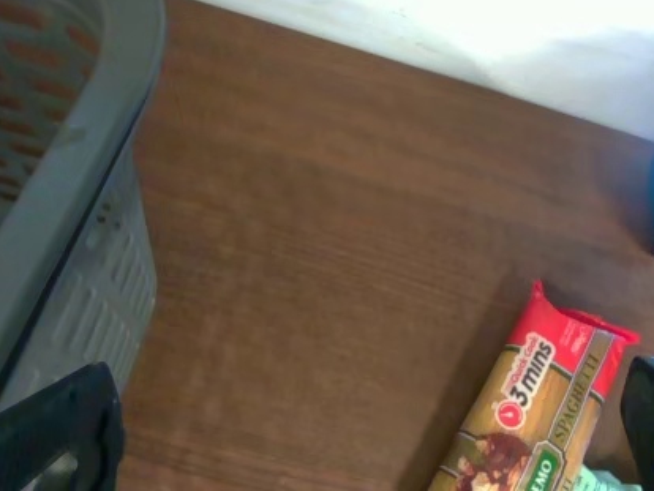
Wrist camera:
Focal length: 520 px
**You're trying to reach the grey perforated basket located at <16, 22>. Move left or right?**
Left.

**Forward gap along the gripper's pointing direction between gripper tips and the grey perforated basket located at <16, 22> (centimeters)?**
About 16.9cm.

